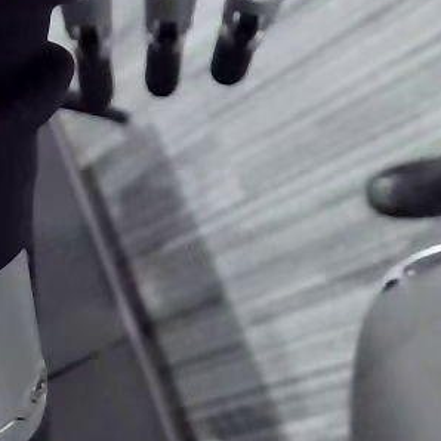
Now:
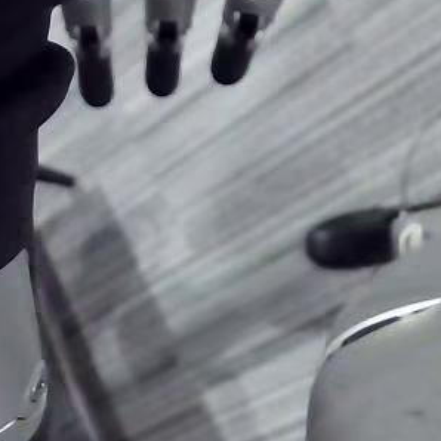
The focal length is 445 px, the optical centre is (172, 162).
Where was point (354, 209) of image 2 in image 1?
[424, 156]
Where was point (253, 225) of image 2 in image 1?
[311, 169]
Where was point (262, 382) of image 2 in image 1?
[308, 325]
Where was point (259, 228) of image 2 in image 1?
[317, 173]
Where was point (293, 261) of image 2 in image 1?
[352, 207]
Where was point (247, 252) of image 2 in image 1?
[303, 196]
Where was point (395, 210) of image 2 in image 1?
out of view
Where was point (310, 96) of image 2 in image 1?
[386, 33]
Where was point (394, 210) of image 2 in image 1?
out of view
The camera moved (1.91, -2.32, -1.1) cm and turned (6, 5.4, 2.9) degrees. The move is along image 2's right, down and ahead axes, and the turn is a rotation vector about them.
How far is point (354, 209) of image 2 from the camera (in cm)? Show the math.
In image 1: (424, 156)
Lens distortion: small
Without the rotation = (424, 156) rotated by (-6, -5.4, -2.9) degrees = (372, 191)
Shift in x = 372 - 354 = 18 px
Pixels from centre = 372 - 172 = 200 px
Depth = (focal length · move right - pixels from centre · move ahead) / shift = (445 · 1.91 - 200 · (-1.1)) / 18 = (849.95 - (-220)) / 18 = 1069.95 / 18 = 59.4 cm
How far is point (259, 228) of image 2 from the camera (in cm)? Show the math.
In image 1: (317, 173)
Lens distortion: small
Without the rotation = (317, 173) rotated by (-6, -5.4, -2.9) degrees = (274, 213)
Shift in x = 274 - 259 = 15 px
Pixels from centre = 274 - 172 = 102 px
Depth = (focal length · move right - pixels from centre · move ahead) / shift = (445 · 1.91 - 102 · (-1.1)) / 15 = (849.95 - (-112.2)) / 15 = 962.15 / 15 = 64.1 cm
